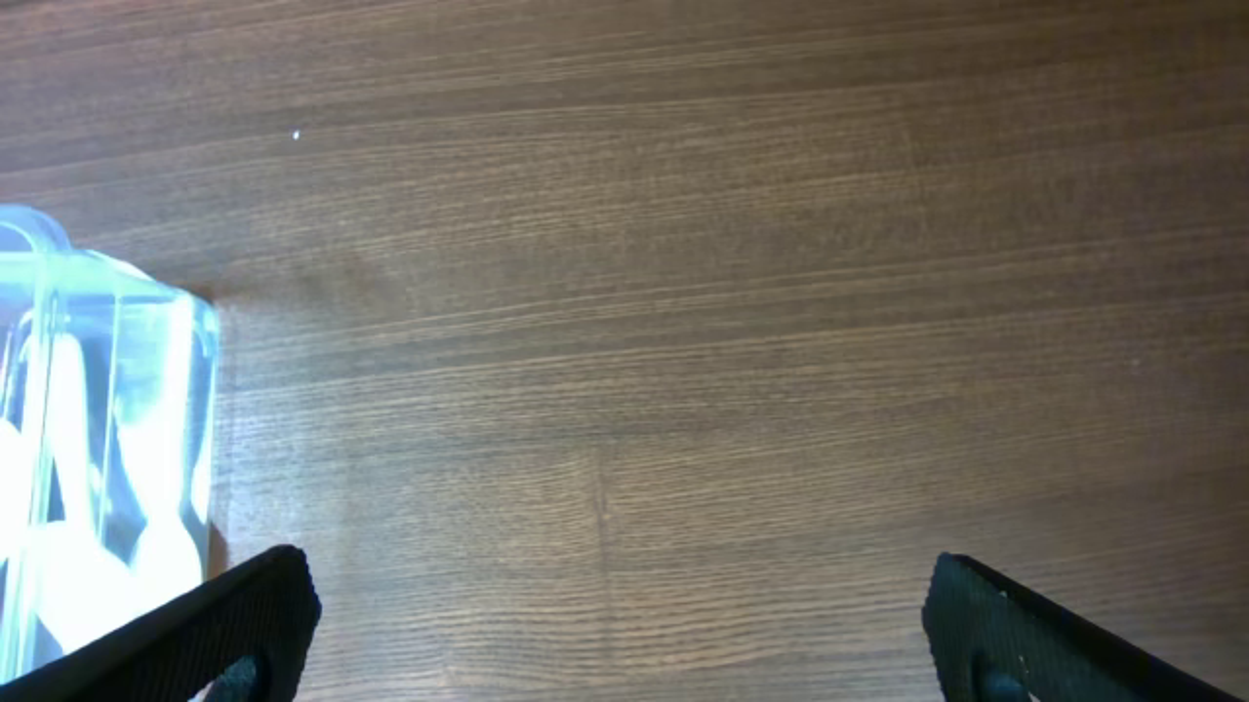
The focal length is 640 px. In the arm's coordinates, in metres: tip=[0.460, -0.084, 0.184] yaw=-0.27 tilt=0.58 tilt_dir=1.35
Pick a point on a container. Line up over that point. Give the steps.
Container: at (106, 332)
Spot straight below the gripper: (633, 490)
Offset right in the picture ≈ -0.259 m
Offset up in the picture ≈ 0.073 m
Picture right, in the arm's axes = (cos(yaw), sin(yaw)) = (cos(-0.27), sin(-0.27)) = (0.964, -0.267)
Picture up, in the arm's axes = (-sin(yaw), cos(yaw)) = (0.267, 0.964)
Move = offset right * picture right + offset up * picture up = -0.259 * (0.964, -0.267) + 0.073 * (0.267, 0.964) = (-0.230, 0.140) m
Target = tip + move = (0.460, -0.084) + (-0.230, 0.140) = (0.230, 0.056) m
Distance to move = sqrt((-0.230)^2 + 0.140^2) = 0.269 m
Lined up before moving (within 0.02 m)? 0.269 >= 0.02, so no
